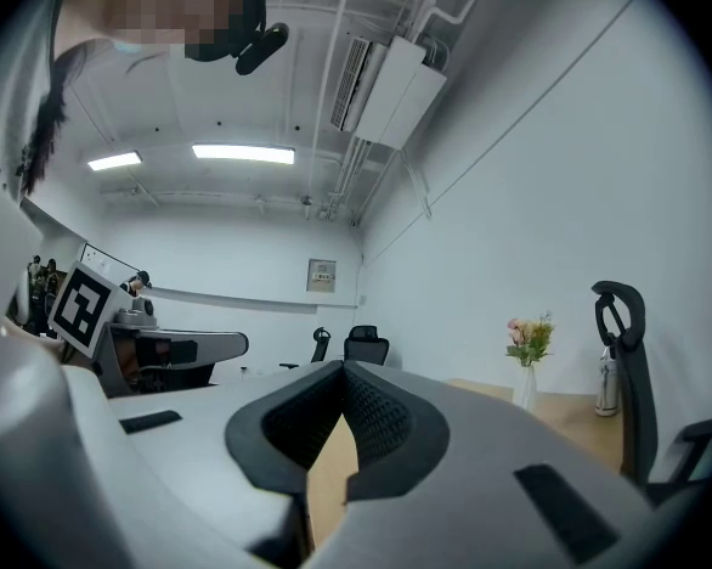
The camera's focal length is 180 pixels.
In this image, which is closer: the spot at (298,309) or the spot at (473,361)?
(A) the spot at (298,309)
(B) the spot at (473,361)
(B) the spot at (473,361)
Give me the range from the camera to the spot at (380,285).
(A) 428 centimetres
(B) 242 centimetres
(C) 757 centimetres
(B) 242 centimetres
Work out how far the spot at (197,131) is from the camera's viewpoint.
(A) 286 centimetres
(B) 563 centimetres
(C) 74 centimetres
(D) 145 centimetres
(D) 145 centimetres
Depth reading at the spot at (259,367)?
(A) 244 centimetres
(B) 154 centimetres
(A) 244 centimetres
